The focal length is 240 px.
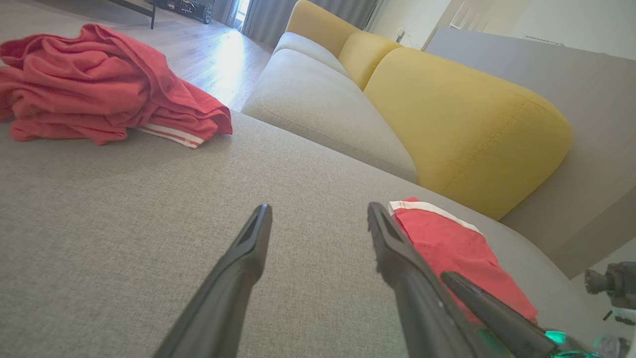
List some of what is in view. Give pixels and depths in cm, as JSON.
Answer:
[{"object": "garment", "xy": [457, 248], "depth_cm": 26.9}]

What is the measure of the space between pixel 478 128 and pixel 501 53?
723 millimetres

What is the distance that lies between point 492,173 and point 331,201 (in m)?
0.613

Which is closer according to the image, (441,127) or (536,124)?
(536,124)

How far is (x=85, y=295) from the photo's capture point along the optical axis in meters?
0.144

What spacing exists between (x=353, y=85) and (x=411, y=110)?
0.491 meters

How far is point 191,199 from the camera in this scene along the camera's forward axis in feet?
0.742

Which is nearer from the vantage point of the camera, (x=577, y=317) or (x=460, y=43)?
(x=577, y=317)

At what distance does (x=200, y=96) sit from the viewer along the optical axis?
11.32 inches

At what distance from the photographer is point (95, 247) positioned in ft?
0.536

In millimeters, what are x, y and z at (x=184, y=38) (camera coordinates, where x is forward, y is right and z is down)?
(1896, -1072, -1213)

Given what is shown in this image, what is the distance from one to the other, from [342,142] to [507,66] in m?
0.931

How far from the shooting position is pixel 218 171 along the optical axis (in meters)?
0.270

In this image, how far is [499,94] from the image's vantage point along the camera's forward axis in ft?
2.179

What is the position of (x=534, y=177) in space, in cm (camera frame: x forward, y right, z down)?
(70.4, 64.8, -3.6)

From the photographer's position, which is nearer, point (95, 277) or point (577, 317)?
point (95, 277)

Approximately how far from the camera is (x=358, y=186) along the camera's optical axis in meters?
0.384

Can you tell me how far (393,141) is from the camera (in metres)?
0.832
